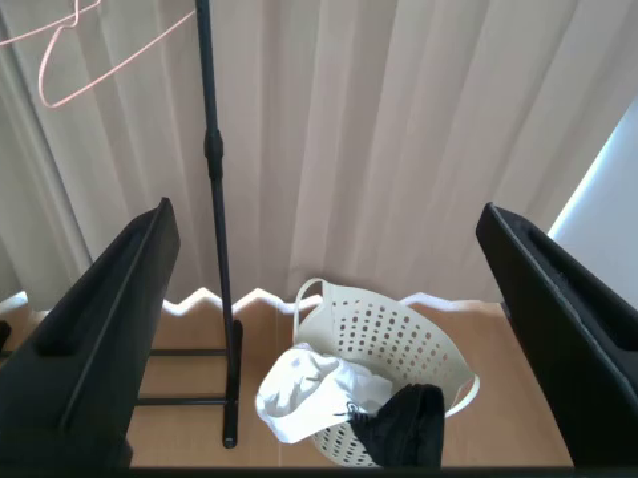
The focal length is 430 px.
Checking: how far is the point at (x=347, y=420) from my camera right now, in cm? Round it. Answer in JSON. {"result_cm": 91}
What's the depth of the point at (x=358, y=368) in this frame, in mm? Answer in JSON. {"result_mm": 1344}
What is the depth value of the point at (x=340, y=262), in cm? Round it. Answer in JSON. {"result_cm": 142}
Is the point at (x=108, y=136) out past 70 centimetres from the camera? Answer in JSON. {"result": true}
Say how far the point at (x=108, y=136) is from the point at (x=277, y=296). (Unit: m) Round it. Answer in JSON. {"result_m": 0.77}
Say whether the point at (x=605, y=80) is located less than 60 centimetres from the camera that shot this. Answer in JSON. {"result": false}
